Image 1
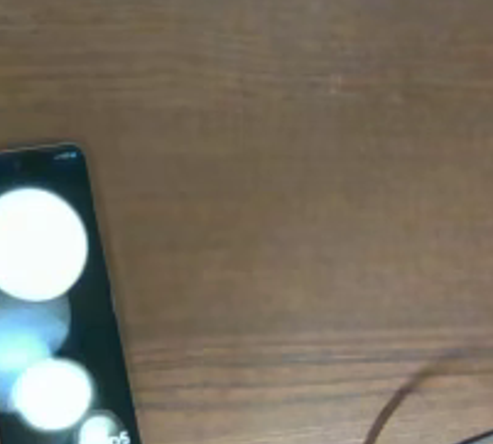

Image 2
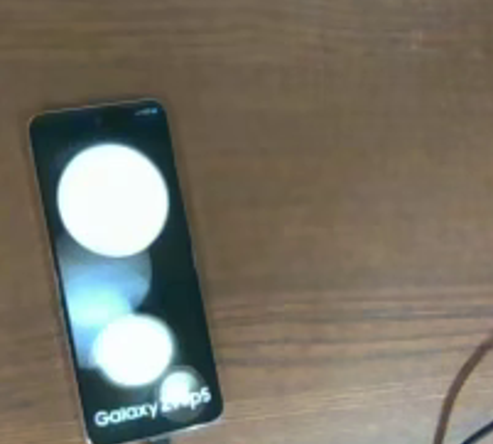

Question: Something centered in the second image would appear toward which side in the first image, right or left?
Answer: left

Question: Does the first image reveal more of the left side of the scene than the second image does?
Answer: no

